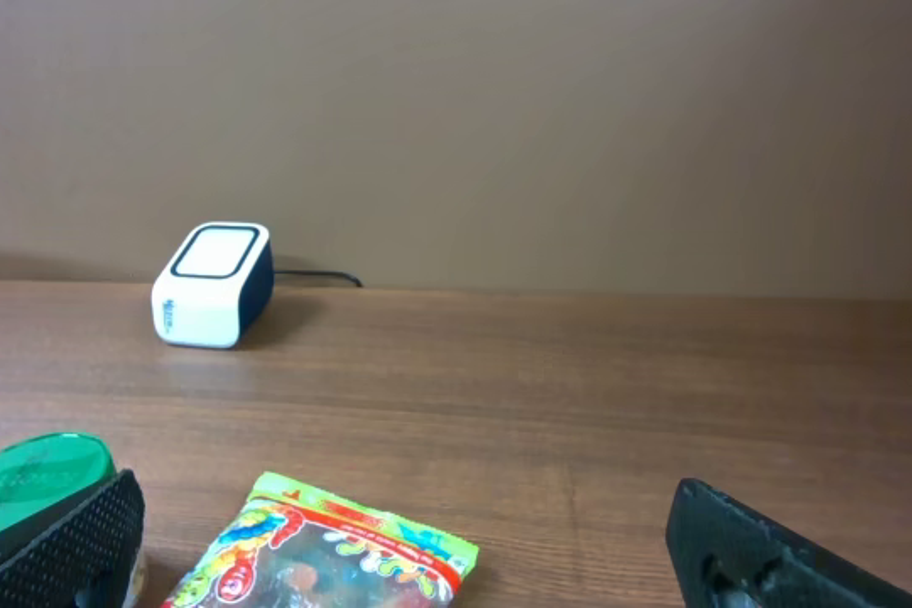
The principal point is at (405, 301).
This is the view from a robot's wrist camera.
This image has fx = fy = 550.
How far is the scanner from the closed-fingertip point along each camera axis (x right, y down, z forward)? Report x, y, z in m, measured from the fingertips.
[-0.175, -0.052, 0.411]

